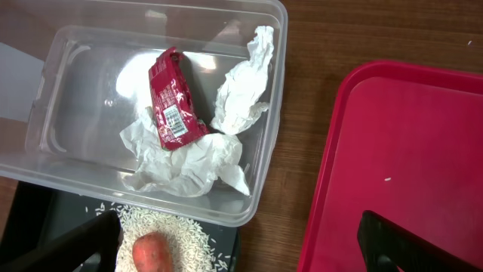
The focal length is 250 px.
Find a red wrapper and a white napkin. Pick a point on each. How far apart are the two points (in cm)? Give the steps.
Red wrapper: at (182, 128), depth ≈ 26.3 cm
White napkin: at (179, 172), depth ≈ 26.4 cm
Difference in the image plane ≈ 4.7 cm
Depth difference = 26.4 - 26.3 = 0.1 cm
Total distance = sqrt(difference in the image plane^2 + depth difference^2) = sqrt(4.7^2 + 0.1^2) = 4.7 cm
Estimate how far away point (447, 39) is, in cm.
27.4
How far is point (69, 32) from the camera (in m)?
0.332
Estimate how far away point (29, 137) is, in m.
0.317
